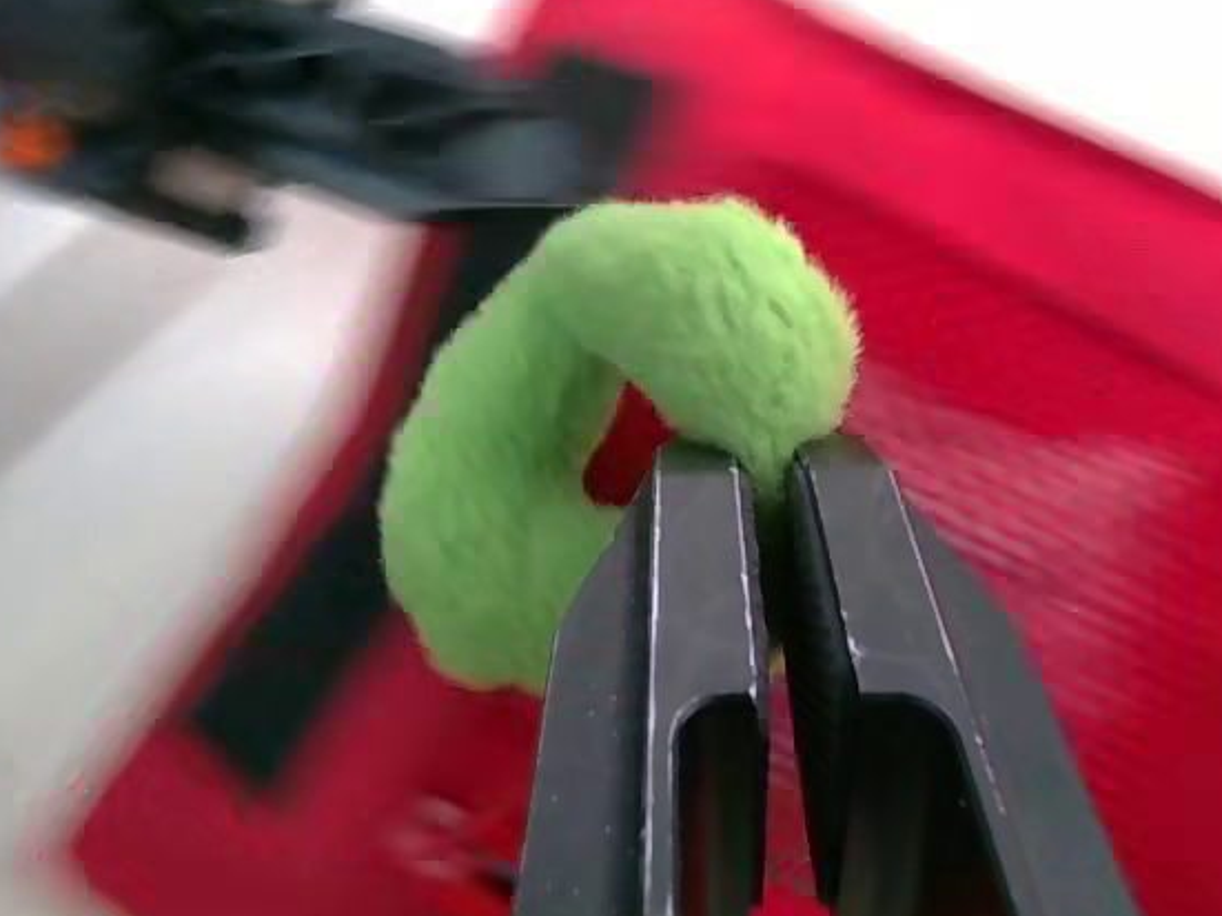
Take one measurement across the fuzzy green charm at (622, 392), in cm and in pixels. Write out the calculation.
Real size ≈ 6.4 cm
Edge pixels: (392, 589), (797, 244)
Size in the image = sqrt((797 - 392)^2 + (589 - 244)^2) = 532 px
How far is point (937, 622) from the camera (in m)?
0.064
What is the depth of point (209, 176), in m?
0.170
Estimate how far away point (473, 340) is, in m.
0.112
